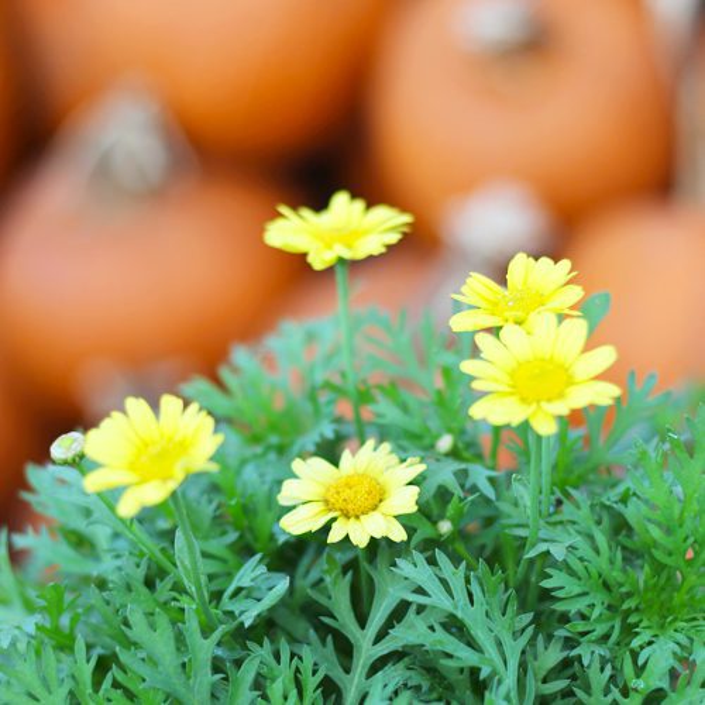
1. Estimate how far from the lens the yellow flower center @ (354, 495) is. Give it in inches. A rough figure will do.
17 inches
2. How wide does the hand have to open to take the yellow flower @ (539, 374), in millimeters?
34 millimeters
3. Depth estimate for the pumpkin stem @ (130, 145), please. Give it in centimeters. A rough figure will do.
108 centimeters
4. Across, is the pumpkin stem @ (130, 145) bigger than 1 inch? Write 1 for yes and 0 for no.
1
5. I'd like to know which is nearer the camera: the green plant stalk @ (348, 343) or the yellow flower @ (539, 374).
the yellow flower
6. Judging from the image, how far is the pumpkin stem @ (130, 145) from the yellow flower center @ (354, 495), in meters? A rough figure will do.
0.69 meters
